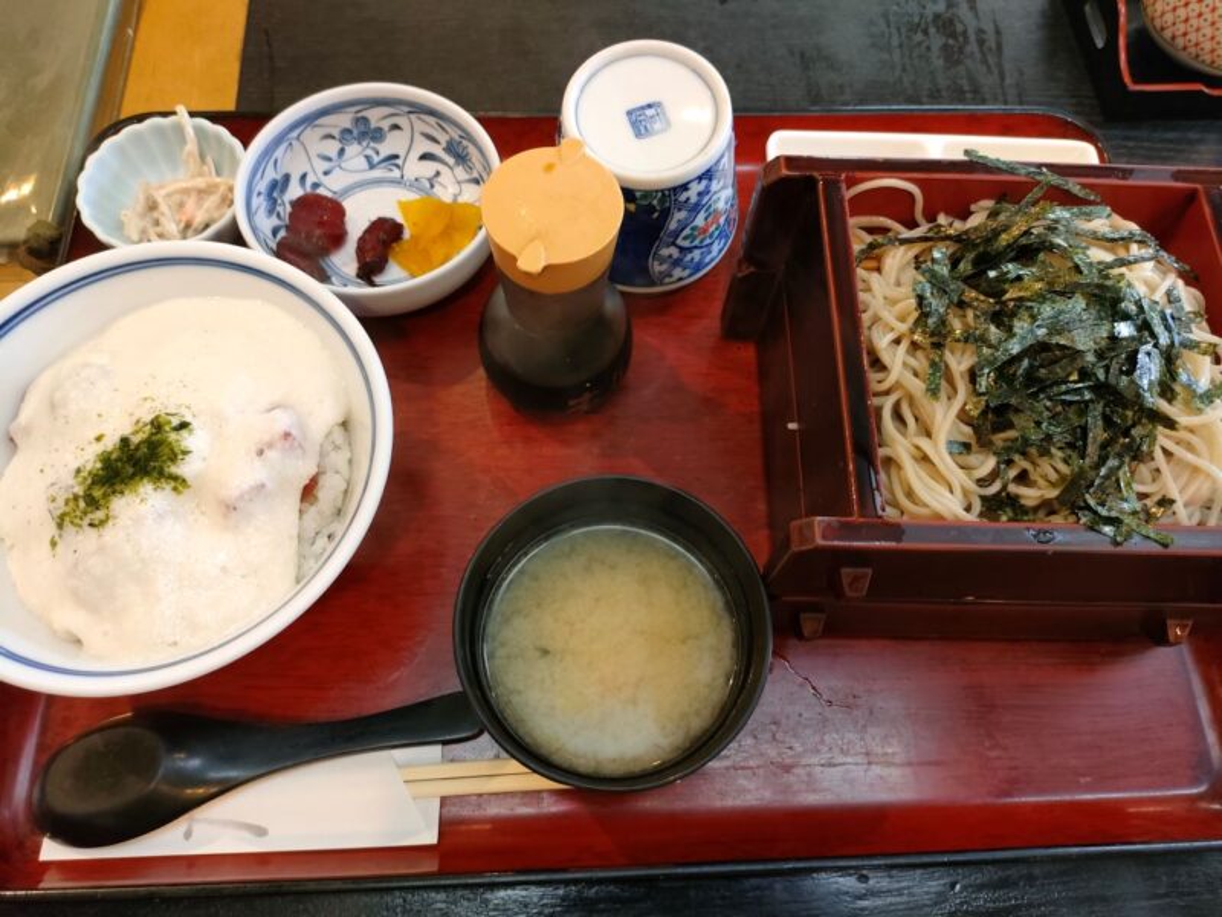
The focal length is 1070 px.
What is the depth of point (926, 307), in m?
0.39
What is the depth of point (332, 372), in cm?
37.5
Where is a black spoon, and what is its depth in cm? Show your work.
Location: (208, 763)
Edge pixels: (34, 800), (471, 708)
Size in pixels = sqrt((471 - 34)^2 + (800 - 708)^2) = 447 px
Real size: about 15.0 cm
Depth = focal length * real size / size in pixels = 1070 * 15.0 / 447 = 35.9 cm
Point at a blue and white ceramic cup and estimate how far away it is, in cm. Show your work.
Location: (659, 158)
Edge pixels: (634, 42), (686, 283)
Size in pixels = sqrt((686 - 634)^2 + (283 - 42)^2) = 247 px
Real size: about 9.6 cm
Depth = focal length * real size / size in pixels = 1070 * 9.6 / 247 = 41.6 cm
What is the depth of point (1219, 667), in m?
0.40
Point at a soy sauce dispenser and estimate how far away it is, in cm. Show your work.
Location: (553, 280)
Edge pixels: (550, 149), (556, 408)
Size in pixels = sqrt((556 - 550)^2 + (408 - 149)^2) = 259 px
Real size: about 8.6 cm
Depth = focal length * real size / size in pixels = 1070 * 8.6 / 259 = 35.5 cm
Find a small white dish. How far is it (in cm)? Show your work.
Location: (924, 145)
Edge pixels: (769, 142), (1095, 152)
Size in pixels = sqrt((1095 - 769)^2 + (152 - 142)^2) = 326 px
Real size: about 14.6 cm
Depth = focal length * real size / size in pixels = 1070 * 14.6 / 326 = 47.9 cm
